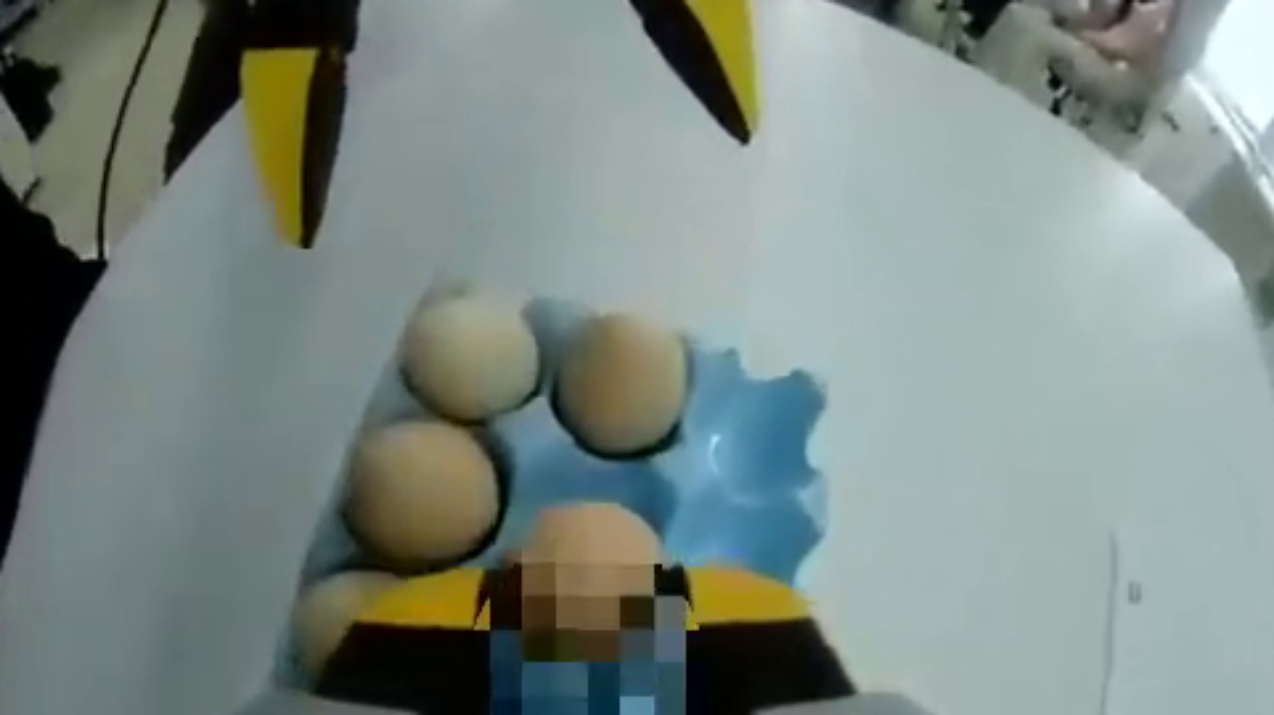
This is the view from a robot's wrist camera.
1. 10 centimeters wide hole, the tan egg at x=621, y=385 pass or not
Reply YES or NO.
YES
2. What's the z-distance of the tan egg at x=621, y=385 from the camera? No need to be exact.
16 centimeters
